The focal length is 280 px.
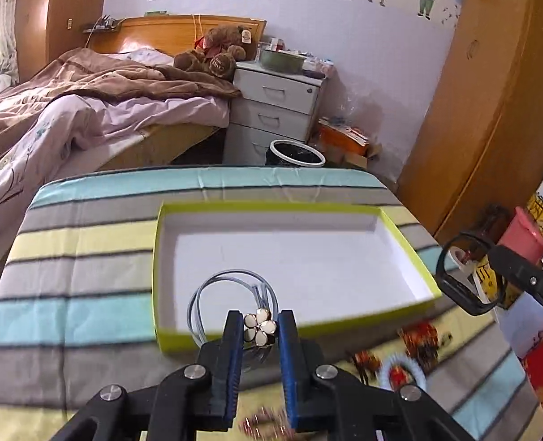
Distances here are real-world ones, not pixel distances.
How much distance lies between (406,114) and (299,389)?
1734 mm

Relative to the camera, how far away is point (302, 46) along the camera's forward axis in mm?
1407

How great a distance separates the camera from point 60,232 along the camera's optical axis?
24.7 cm

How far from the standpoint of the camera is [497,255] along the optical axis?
140 millimetres

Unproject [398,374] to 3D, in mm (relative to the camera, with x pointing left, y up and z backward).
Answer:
(-111, -130, -191)

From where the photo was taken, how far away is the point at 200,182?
370 millimetres

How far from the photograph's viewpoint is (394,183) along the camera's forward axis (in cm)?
168.2

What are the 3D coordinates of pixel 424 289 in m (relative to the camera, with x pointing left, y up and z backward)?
(-0.176, -0.074, -0.274)

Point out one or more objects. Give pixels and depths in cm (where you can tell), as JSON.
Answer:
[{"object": "striped cloth", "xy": [86, 256], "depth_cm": 23.2}, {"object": "white flower pendant", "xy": [260, 327], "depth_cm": 11.4}, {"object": "shallow box", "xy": [296, 220], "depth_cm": 33.3}, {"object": "bin", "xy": [296, 153]}, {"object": "bed", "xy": [41, 122], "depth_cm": 43.5}]

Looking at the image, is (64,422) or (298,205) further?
(298,205)

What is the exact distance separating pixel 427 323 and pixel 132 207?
36.9 centimetres

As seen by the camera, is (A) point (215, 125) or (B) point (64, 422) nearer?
(B) point (64, 422)

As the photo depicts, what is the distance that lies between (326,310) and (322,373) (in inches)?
7.11

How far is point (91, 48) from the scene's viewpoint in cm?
153.2

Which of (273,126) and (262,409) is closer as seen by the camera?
(262,409)

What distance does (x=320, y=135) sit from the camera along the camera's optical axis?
142.3 centimetres

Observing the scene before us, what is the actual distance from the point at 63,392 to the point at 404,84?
1.801 metres

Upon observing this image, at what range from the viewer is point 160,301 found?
20.5 centimetres
